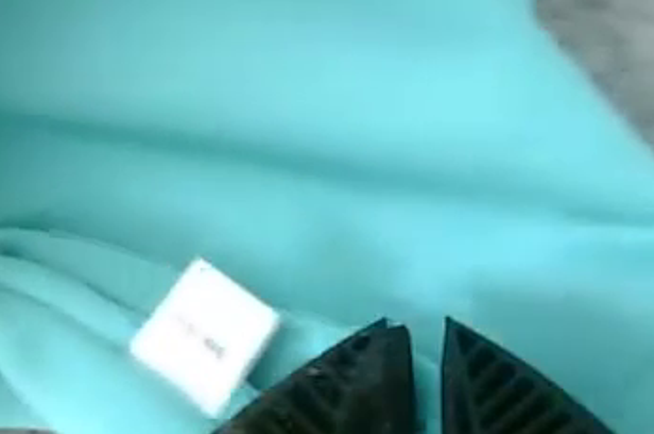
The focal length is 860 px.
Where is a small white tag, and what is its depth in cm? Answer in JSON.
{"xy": [205, 334], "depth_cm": 15.3}
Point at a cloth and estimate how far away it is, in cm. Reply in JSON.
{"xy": [146, 42], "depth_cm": 14.1}
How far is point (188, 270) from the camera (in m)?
0.154
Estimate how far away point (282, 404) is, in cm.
11.3
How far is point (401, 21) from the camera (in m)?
0.138
